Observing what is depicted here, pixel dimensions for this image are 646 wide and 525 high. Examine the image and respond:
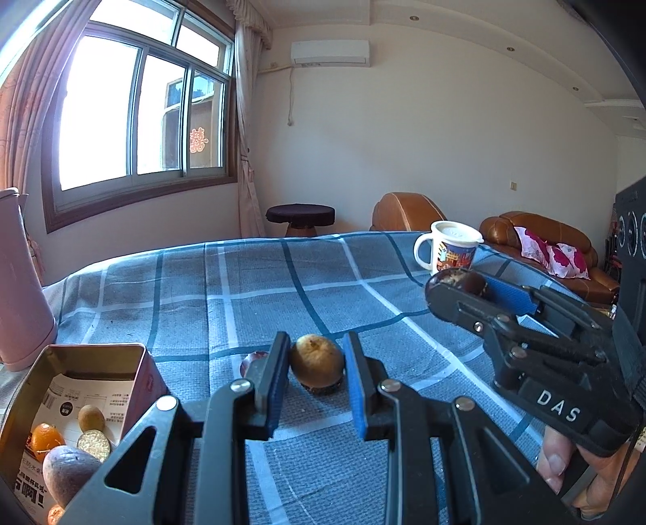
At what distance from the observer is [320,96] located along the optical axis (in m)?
1.98

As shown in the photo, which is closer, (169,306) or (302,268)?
(169,306)

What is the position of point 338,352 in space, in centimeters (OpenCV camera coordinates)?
(1.0, 3.5, 11.0)

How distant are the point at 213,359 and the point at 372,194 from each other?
2.37m

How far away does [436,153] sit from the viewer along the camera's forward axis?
2030 mm

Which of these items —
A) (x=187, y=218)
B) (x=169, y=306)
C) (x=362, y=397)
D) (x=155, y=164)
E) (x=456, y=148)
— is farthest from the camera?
(x=456, y=148)

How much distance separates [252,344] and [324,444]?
0.438ft

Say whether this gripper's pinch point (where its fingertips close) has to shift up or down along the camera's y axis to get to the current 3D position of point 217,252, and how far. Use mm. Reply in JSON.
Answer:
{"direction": "up", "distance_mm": 72}

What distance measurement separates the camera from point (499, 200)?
2.07 m

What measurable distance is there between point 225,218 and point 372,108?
1771 mm

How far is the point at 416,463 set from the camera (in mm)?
45

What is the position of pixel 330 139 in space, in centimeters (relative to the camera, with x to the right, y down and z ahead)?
(14.1, -134.8, 216.0)

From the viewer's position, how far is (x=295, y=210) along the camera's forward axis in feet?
6.84

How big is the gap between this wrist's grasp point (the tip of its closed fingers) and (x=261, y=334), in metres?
0.15

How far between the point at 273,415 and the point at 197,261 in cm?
32.8

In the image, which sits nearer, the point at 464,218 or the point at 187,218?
the point at 187,218

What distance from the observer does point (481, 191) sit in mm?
2077

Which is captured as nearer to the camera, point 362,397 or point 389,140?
point 362,397

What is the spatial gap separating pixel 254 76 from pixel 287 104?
0.48m

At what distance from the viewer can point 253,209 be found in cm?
227.1

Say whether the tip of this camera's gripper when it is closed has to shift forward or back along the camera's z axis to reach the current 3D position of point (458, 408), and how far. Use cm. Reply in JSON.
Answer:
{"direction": "back", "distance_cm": 7.0}

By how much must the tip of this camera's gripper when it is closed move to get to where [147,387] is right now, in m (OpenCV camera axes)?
(-0.129, 0.051, 0.013)

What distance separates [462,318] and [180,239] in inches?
68.16

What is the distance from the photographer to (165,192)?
4.164ft

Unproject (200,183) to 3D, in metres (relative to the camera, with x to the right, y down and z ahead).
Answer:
(-0.865, -0.698, 1.623)

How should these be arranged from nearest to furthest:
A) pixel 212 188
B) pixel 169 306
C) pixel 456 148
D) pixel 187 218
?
pixel 169 306, pixel 187 218, pixel 212 188, pixel 456 148

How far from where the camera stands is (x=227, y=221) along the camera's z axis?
212.2cm
